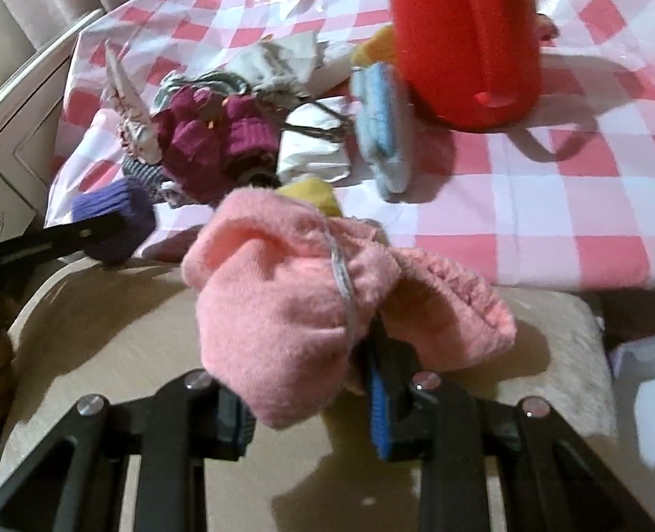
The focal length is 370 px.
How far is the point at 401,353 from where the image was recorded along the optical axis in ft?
0.32

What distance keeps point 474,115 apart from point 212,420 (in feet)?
0.90

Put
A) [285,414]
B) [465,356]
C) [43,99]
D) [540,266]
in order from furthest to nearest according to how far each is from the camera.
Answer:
[43,99] > [540,266] > [465,356] > [285,414]

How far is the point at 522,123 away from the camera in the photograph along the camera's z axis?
27.1 cm

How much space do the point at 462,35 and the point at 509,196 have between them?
0.12 m

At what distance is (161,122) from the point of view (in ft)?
0.89

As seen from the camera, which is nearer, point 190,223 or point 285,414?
point 285,414

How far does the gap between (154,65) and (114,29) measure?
115 mm

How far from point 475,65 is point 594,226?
0.469ft

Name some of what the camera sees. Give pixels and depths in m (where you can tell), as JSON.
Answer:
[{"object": "pink fluffy cloth", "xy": [284, 300], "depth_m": 0.094}, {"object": "white cabinet", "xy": [11, 134], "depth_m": 0.390}, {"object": "beige padded stool", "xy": [167, 324]}]

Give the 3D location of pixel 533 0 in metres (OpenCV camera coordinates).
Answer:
(0.159, -0.190, 0.186)

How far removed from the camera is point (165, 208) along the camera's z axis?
0.35 meters

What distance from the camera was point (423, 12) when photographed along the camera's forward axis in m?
0.20

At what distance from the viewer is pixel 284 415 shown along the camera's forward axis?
0.275 ft

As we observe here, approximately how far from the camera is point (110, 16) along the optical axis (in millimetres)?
452

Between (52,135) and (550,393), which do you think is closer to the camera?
(550,393)

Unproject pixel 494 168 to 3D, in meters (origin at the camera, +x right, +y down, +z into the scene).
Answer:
(0.131, -0.073, 0.256)

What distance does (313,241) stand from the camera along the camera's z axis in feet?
0.35
